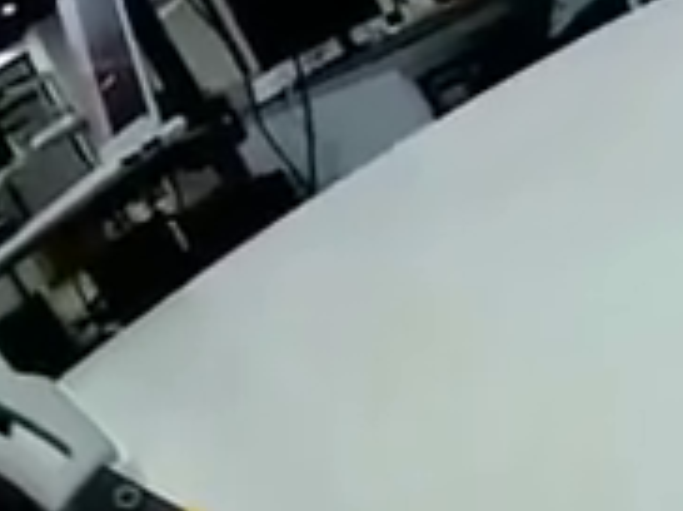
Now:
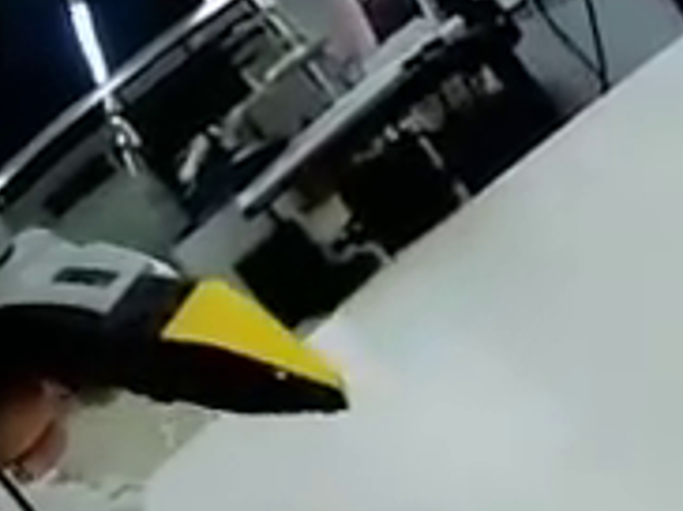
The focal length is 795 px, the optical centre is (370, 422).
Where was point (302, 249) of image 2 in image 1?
[47, 323]
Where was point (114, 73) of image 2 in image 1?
out of view
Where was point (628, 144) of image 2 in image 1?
[307, 258]
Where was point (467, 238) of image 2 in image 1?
[151, 339]
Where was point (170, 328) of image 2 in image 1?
moved
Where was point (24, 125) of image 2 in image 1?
out of view
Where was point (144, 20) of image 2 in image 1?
out of view
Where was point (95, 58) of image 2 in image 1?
out of view
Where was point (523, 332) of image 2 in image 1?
[166, 439]
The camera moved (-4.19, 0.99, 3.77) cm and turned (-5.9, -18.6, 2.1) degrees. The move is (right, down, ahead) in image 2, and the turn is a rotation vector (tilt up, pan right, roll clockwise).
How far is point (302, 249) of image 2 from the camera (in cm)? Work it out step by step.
Same point in image 1: (47, 323)
Lens distortion: too large to triangulate
Estimated depth ≈ 354.5 cm
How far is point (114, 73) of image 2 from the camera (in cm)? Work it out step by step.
Same point in image 1: out of view, so can't triangulate
Estimated depth ≈ 449.8 cm
